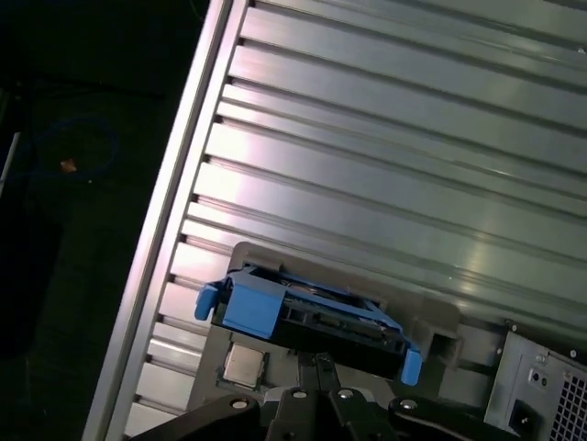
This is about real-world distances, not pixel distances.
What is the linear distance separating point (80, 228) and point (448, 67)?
1.173 m

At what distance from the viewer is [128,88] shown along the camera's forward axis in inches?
45.90

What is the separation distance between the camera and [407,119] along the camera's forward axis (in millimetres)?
342

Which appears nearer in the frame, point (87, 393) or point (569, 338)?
point (569, 338)

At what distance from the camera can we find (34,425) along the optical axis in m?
1.149

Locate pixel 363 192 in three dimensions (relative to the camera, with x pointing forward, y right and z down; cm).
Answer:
(34.2, 6.6, -3.0)

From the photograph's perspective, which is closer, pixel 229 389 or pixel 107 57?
pixel 229 389

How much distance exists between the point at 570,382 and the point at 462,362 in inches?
3.43

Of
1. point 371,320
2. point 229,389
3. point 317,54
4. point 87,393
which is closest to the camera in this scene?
point 371,320

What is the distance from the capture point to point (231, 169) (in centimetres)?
34.8

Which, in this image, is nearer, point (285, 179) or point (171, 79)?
point (285, 179)

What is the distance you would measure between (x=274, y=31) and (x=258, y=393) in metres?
0.337

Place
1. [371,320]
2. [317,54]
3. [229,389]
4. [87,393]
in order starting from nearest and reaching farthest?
[371,320] < [229,389] < [317,54] < [87,393]

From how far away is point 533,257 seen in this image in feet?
1.101

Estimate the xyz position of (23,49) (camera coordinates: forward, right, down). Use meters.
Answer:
(1.173, -0.884, -0.572)

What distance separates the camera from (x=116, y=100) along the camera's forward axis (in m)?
1.165

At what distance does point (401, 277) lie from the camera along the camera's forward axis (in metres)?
0.339

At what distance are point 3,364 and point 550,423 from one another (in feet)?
4.783

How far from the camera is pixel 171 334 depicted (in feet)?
1.124

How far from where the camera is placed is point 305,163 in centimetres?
34.4

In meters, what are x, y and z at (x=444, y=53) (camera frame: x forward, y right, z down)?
(0.342, 0.143, -0.162)

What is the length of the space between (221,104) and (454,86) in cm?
22.2

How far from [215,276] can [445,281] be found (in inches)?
8.46
